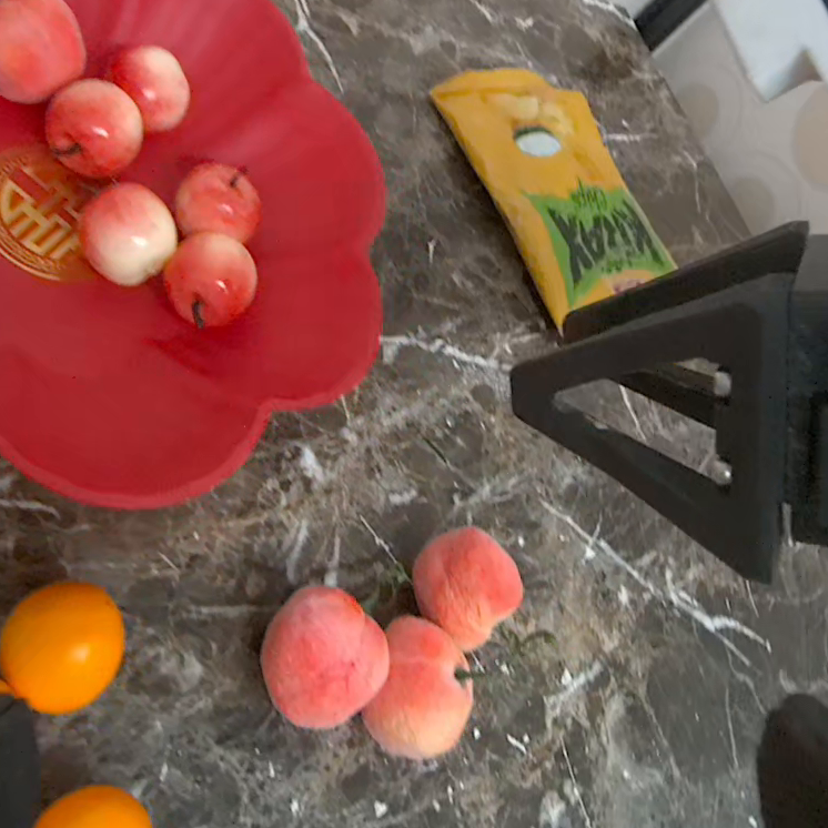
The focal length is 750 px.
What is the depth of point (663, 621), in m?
0.390
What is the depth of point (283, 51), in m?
0.349
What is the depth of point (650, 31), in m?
0.798
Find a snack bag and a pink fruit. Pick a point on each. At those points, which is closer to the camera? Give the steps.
Snack bag: at (519, 122), depth ≈ 49.7 cm
Pink fruit: at (327, 654), depth ≈ 24.2 cm
Depths: 24.2 < 49.7
Closer: pink fruit
